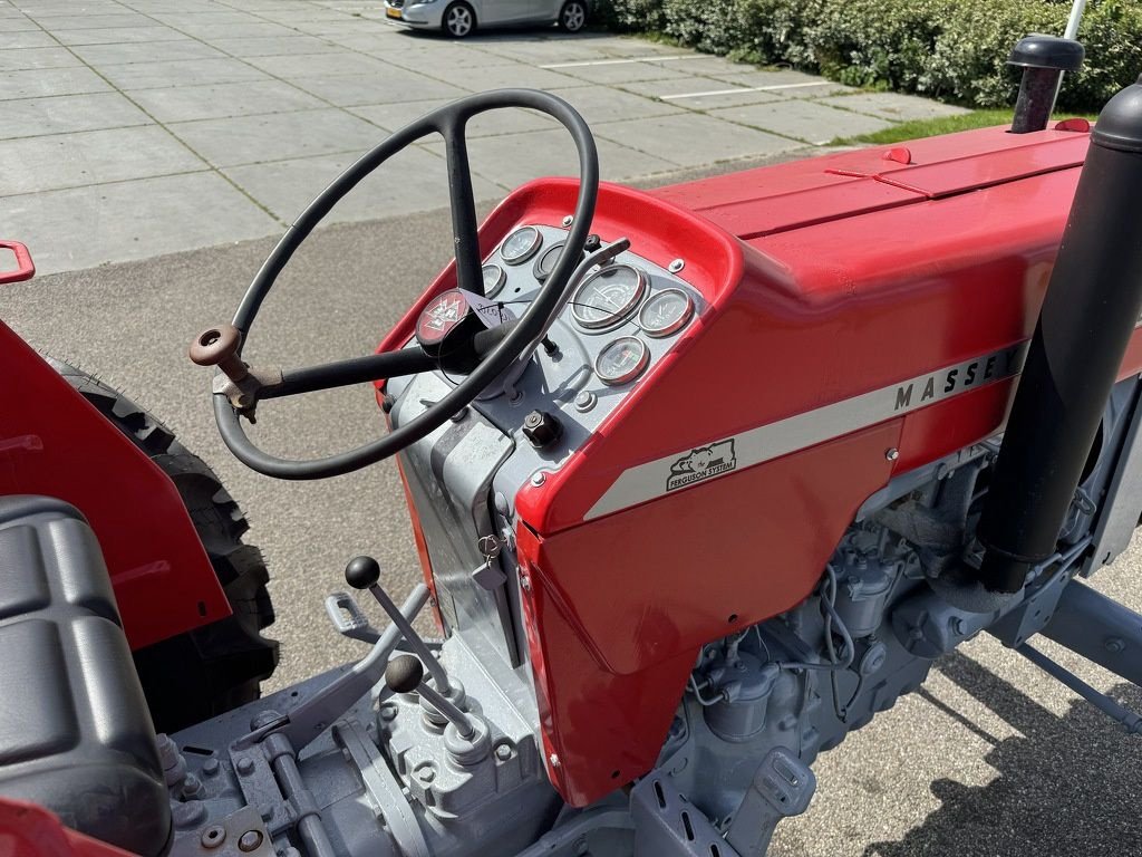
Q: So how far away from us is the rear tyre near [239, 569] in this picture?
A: Approx. 262.8 centimetres
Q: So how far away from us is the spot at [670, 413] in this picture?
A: Approx. 199.3 centimetres
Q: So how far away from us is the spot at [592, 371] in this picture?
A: Approx. 205.5 centimetres
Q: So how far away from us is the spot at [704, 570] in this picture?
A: Approx. 213.2 centimetres
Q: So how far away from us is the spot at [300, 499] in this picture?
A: Approx. 382.8 centimetres
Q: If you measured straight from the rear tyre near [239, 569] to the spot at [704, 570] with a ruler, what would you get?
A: Approx. 94.6 centimetres
